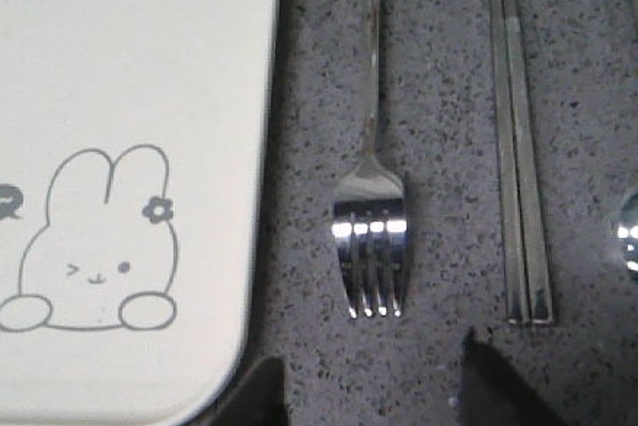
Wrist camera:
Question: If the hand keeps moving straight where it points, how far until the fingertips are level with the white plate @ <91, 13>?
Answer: Roughly 8.3 inches ahead of the tips.

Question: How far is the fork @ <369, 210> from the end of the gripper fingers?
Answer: 4.9 inches from the fingertips.

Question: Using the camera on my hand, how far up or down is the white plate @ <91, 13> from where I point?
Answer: 1.6 inches up in the wrist view.

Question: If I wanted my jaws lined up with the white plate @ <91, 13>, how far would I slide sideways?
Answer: 4.6 inches to the left, roughly.

